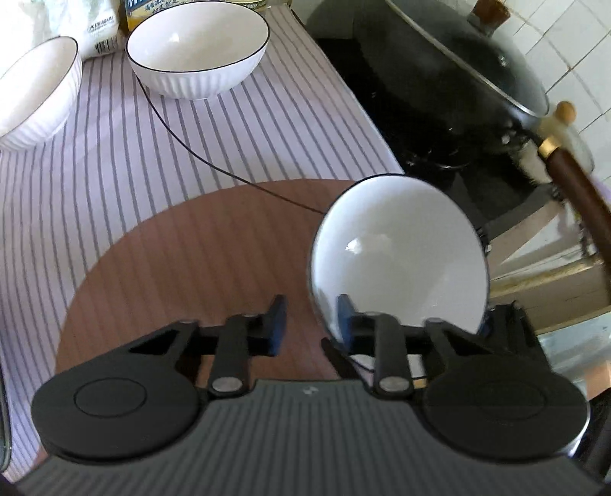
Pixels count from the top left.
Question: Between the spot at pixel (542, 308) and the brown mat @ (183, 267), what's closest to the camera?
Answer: brown mat @ (183, 267)

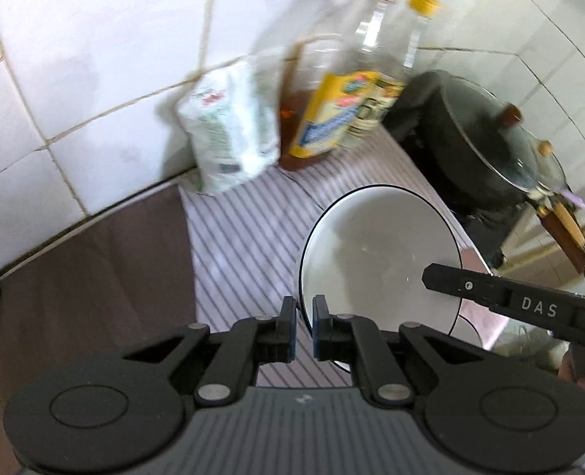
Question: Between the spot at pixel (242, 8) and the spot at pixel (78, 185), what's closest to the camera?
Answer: spot at pixel (242, 8)

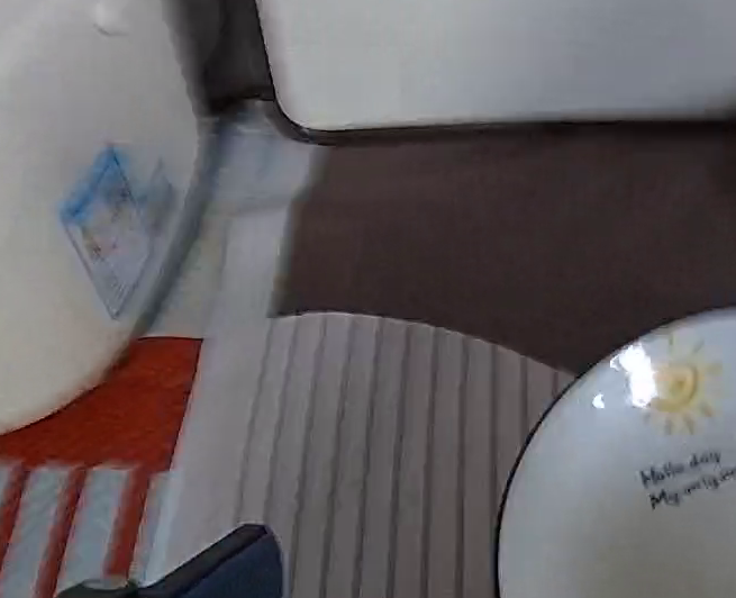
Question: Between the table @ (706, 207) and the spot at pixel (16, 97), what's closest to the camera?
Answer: spot at pixel (16, 97)

